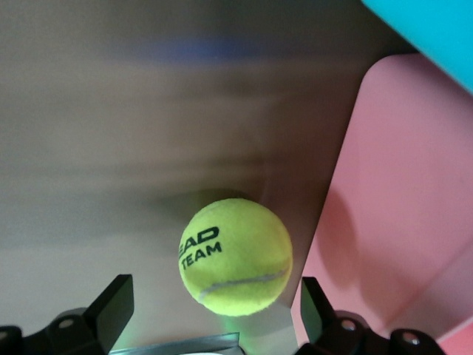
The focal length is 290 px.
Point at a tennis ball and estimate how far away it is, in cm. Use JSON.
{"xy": [235, 248], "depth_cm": 13.9}
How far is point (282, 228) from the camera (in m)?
0.15
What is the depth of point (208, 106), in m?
0.13
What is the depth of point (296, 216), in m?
0.20
